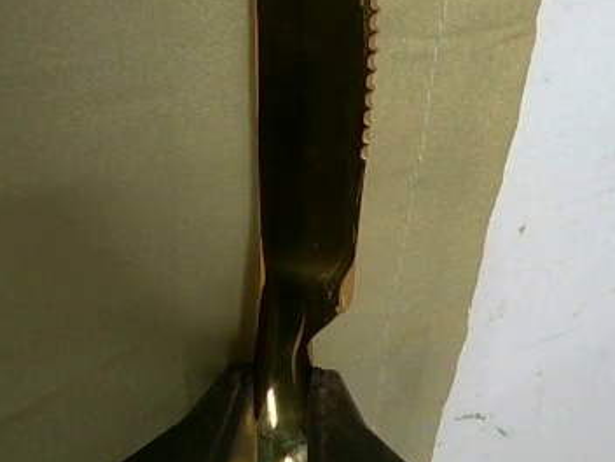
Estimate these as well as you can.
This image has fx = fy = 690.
Input: Could you work out the distance between the point at (400,112) and the gold knife at (311,107)?
Output: 0.9 inches
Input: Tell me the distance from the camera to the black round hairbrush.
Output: not in the image
Input: What's the depth of the point at (138,291) in this frame?
Output: 4.7 inches
Input: Depth estimate for the point at (89,433), please.
Output: 5.0 inches
